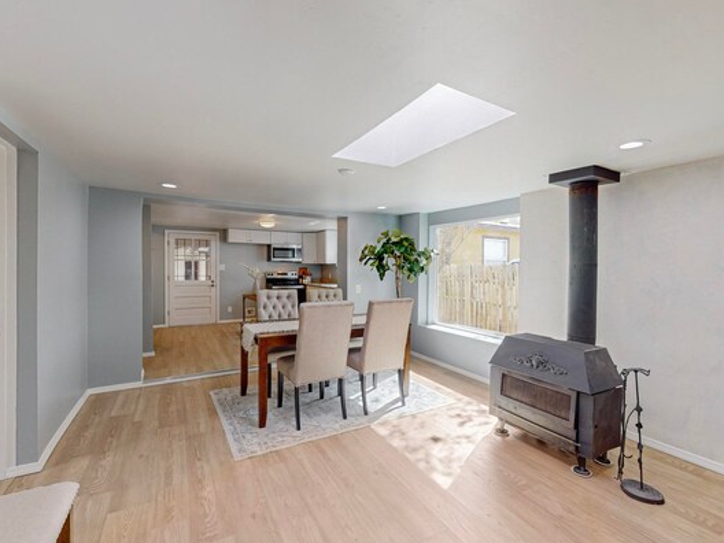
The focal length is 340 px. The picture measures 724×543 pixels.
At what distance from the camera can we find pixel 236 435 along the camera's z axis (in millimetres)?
2778

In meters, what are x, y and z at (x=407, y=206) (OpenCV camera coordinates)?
(0.63, -0.87, 4.58)

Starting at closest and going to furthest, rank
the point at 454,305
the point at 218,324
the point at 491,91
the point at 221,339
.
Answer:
the point at 491,91
the point at 454,305
the point at 221,339
the point at 218,324

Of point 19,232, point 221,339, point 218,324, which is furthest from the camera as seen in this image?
point 218,324

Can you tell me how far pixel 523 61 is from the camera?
1.28 meters

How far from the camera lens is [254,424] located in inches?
117

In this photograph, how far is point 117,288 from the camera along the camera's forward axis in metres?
3.78

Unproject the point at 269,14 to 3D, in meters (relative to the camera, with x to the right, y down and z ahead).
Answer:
(-0.29, -0.81, 1.09)

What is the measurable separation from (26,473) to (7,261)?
1.37 metres

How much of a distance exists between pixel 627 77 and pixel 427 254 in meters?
2.80

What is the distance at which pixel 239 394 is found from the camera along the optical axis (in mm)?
3663

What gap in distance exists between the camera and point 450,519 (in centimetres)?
186

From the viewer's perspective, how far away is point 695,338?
2.38 m

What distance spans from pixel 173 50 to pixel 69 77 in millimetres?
603

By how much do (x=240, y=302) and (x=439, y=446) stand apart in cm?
645

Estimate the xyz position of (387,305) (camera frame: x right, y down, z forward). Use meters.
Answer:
(0.25, 0.32, 3.19)

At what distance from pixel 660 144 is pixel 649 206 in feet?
2.37

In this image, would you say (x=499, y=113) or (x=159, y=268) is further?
(x=159, y=268)

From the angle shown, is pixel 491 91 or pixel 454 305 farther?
pixel 454 305

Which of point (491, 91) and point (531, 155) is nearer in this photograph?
point (491, 91)

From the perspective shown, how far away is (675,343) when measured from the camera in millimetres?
2490

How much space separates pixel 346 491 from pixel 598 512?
4.78 ft

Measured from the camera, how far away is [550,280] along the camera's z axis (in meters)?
3.43
